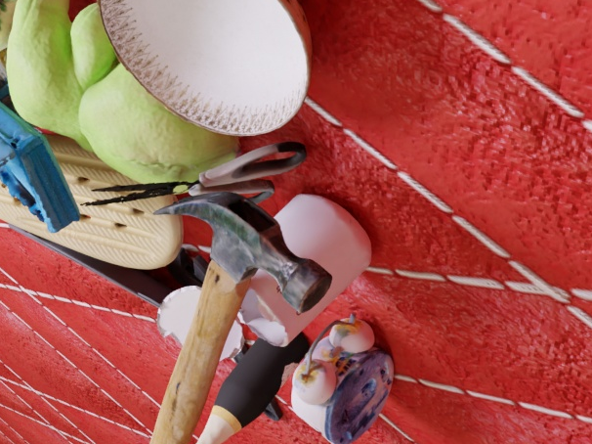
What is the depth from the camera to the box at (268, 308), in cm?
68.7
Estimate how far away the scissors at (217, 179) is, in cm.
63.6
